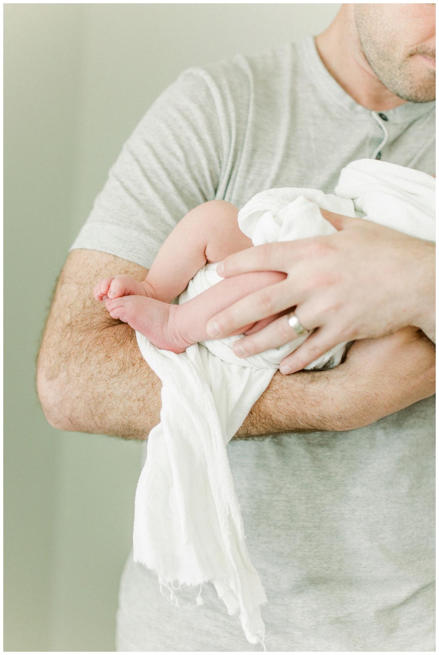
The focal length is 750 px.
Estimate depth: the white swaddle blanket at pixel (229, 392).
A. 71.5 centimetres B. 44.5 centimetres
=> A. 71.5 centimetres
